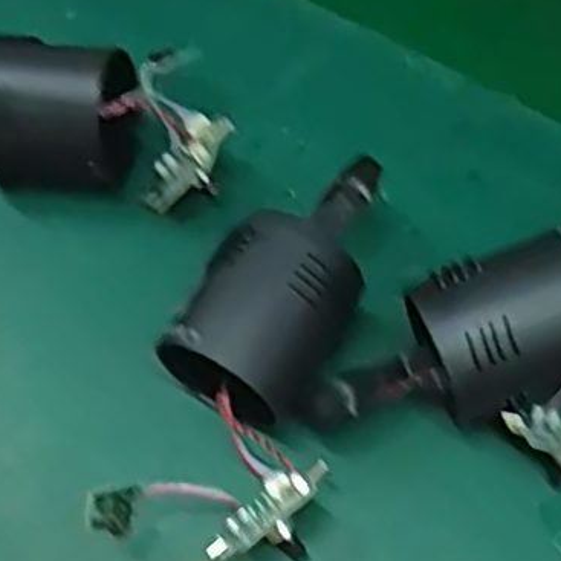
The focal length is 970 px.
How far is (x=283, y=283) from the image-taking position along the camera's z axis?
0.358 meters

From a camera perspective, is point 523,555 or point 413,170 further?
point 413,170

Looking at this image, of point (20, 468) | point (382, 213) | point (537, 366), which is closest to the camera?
point (537, 366)

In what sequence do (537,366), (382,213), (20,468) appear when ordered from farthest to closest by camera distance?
(382,213), (20,468), (537,366)

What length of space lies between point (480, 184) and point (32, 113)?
0.627ft

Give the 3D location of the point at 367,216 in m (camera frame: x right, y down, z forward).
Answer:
(0.038, -0.027, 0.427)

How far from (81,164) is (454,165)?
162 millimetres

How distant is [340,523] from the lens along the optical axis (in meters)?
0.351

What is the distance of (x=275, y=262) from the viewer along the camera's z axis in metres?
0.360

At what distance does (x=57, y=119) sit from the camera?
1.350 feet

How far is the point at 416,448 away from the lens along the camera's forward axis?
0.364 meters

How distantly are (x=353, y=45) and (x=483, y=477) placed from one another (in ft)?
0.722

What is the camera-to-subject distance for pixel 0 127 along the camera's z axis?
16.41 inches

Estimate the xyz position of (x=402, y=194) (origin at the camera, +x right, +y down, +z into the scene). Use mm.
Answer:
(54, -37, 433)

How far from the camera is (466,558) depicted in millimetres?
347

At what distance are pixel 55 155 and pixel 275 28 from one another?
133mm

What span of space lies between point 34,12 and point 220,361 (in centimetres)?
25.3

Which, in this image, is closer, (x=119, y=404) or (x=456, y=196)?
(x=119, y=404)

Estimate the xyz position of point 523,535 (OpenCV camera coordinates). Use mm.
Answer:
(91, 95, 349)

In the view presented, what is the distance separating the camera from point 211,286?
0.361 metres

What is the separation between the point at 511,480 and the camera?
0.359 meters

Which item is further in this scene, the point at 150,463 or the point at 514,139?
the point at 514,139

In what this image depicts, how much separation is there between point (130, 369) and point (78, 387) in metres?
0.022
